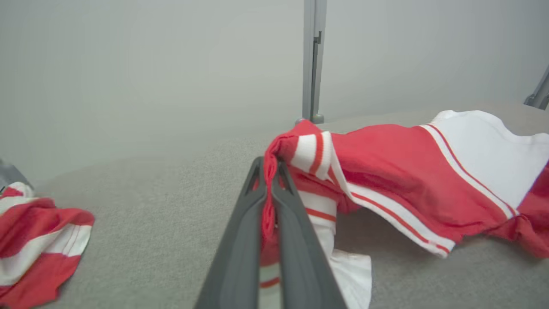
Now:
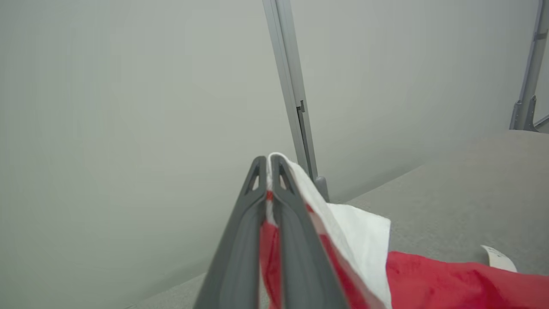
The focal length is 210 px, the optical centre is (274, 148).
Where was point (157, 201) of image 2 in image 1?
[174, 97]
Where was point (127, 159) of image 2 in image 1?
[154, 50]
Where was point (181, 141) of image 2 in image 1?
[203, 44]
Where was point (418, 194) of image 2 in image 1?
[398, 121]
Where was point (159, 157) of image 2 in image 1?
[182, 55]
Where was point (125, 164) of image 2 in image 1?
[151, 54]
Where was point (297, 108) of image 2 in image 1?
[314, 39]
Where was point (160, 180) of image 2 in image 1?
[179, 77]
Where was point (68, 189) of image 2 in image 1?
[100, 66]
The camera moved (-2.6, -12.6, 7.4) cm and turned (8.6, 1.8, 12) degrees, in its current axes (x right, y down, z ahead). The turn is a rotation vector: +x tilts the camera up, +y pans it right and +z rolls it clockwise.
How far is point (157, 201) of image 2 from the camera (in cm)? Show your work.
In image 1: (174, 97)
Lens distortion: small
With the camera's turn undone = (174, 97) rotated by (-8.6, -1.8, -12) degrees = (162, 151)
Parallax in y = 151 − 201 = -50 px
Pixels from centre = 151 − 148 = 3 px
Depth = (focal length × move down − pixels from centre × move ahead) ÷ parallax = (210 × (-12.6) − 3 × 7.4) ÷ (-50) = (-2646 − 22.2) ÷ (-50) = -2668.2 ÷ (-50) = 53.4 cm
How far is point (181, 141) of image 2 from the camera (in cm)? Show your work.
In image 1: (203, 44)
Lens distortion: small
With the camera's turn undone = (203, 44) rotated by (-8.6, -1.8, -12) degrees = (184, 96)
Parallax in y = 96 − 141 = -45 px
Pixels from centre = 96 − 148 = -52 px
Depth = (focal length × move down − pixels from centre × move ahead) ÷ parallax = (210 × (-12.6) − (-52) × 7.4) ÷ (-45) = (-2646 − (-384.8)) ÷ (-45) = -2261.2 ÷ (-45) = 50.2 cm
